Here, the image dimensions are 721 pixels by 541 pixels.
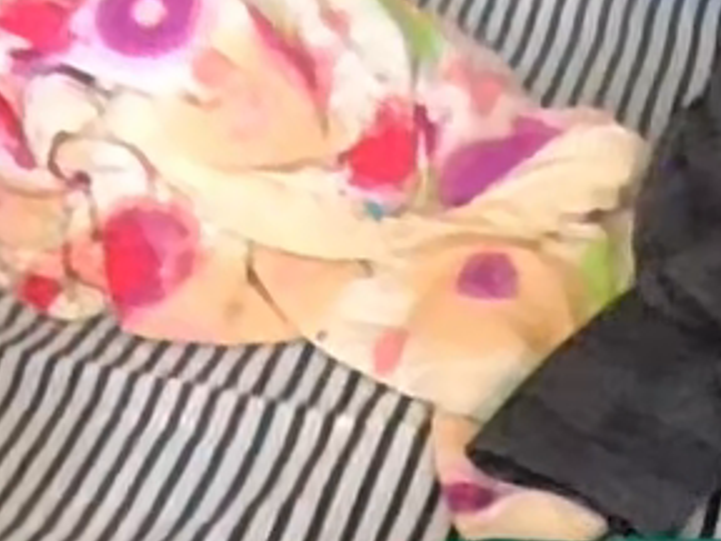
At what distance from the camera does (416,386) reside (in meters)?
0.92

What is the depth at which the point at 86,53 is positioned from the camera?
105.6 cm

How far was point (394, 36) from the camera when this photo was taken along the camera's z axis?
1.07 meters

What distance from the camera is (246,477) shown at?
0.88 meters

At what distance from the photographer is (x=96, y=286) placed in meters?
1.03

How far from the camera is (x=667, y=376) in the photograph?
0.87 meters

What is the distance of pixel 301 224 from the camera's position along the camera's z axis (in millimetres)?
1018

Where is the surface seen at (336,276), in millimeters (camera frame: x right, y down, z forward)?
(-16, 5, 993)

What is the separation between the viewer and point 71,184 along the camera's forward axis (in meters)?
1.08

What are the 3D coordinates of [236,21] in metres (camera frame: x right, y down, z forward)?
(-0.084, -0.168, 1.042)

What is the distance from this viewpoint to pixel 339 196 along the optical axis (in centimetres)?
102.5
